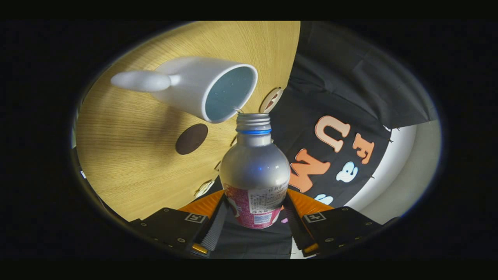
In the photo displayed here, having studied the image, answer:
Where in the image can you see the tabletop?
(129, 167)

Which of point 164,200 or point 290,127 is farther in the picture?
point 290,127

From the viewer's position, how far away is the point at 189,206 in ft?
0.302

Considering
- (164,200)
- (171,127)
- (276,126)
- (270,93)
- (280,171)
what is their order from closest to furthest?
(280,171), (171,127), (164,200), (270,93), (276,126)

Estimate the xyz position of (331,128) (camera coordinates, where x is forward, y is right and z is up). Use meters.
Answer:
(0.835, 0.615, 0.125)

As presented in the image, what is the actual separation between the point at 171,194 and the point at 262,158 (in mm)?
405

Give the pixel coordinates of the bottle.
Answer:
(255,171)

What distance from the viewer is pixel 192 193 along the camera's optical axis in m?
0.484

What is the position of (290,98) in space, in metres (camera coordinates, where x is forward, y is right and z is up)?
(0.896, 0.296, 0.399)

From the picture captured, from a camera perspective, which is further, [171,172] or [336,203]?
[336,203]

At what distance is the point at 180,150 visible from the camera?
10.93 inches

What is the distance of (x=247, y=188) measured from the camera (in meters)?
0.096

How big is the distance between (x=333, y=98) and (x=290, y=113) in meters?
0.446

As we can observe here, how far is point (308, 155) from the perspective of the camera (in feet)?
2.839

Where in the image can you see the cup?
(210,87)

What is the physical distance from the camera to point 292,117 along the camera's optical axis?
88.8 cm

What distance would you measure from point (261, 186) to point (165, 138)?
21.8cm

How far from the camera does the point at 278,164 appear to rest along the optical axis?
0.332 ft

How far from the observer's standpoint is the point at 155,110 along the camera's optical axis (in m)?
0.147

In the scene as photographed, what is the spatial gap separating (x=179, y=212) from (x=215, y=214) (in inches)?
1.23
